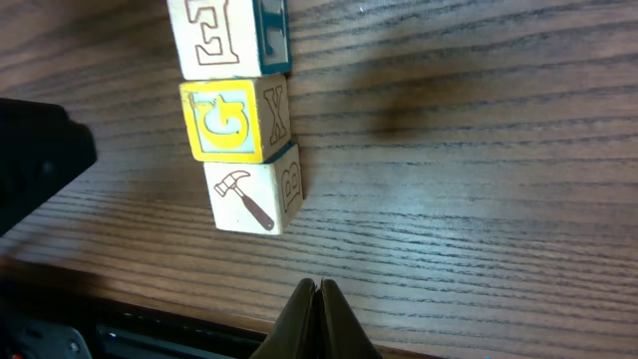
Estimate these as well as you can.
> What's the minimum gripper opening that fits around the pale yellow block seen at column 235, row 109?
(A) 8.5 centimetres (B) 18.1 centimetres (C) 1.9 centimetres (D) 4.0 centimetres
D
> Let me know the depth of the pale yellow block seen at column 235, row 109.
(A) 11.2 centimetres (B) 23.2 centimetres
A
